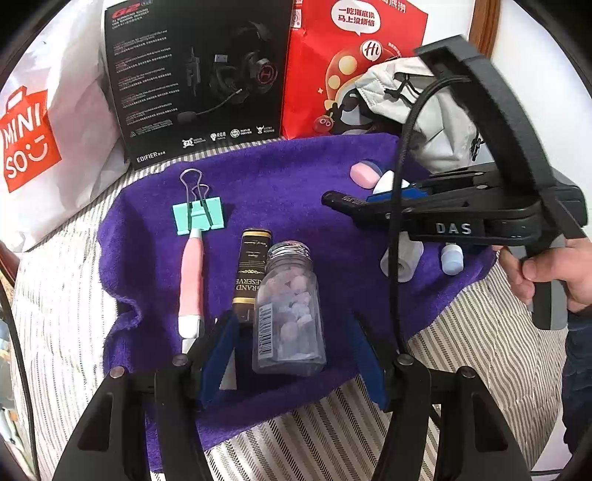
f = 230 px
Operator: 13 inches — is the purple towel at pixel <296, 178> closer than that to the camera? Write 1 for yes and 0 for no.
Robot: 1
Operator: the depth at the black headset box at pixel <196, 74>? Spell it out.
Robot: Seven inches.
Operator: Tell me how far into the scene the dark labelled tube at pixel <252, 274> sits, measured from the camera. Spell it out.
Robot: Six inches.
Operator: Checking: how far is the black headset box at pixel <196, 74> from the mint binder clip at pixel <198, 218>? Spell it out.
Robot: Seven inches.
